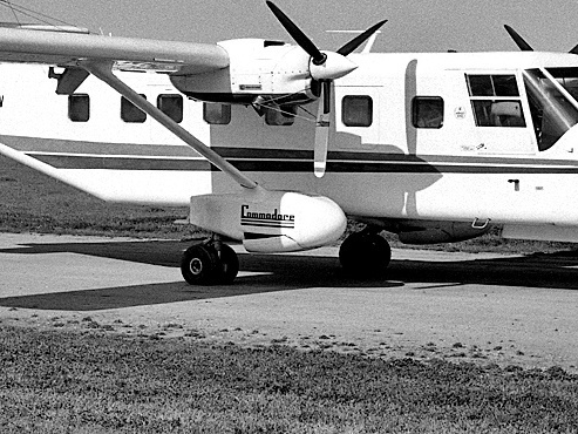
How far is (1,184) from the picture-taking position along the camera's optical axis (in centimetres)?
4115

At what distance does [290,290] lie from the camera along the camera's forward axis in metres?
18.0

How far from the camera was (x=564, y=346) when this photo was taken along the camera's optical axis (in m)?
13.0

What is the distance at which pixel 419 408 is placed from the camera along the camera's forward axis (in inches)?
380

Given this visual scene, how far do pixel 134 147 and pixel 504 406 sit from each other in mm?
11532

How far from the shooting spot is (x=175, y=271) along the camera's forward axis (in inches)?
792

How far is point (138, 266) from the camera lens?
20.5 m

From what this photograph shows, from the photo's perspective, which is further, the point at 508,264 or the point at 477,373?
the point at 508,264

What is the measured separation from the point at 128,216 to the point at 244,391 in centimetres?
2003

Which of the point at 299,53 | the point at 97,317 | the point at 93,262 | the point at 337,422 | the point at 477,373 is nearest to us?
the point at 337,422

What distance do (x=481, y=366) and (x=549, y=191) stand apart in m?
6.18

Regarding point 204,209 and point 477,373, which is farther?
point 204,209

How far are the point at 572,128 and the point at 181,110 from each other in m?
6.03

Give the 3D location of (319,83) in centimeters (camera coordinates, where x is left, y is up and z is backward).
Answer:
(-42, 183, -1786)

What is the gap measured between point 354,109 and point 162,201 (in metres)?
3.43

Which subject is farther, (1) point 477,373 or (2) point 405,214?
(2) point 405,214

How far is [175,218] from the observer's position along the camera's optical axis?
29.8m

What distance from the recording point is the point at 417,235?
20119mm

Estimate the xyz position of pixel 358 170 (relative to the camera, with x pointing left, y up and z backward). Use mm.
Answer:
(-997, 670, -18797)

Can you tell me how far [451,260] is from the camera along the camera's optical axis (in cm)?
2219

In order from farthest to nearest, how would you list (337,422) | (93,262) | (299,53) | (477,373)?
(93,262) > (299,53) > (477,373) > (337,422)

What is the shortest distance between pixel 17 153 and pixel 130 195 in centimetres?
234

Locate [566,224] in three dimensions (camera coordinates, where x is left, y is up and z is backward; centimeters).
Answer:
(-369, -10, -1746)
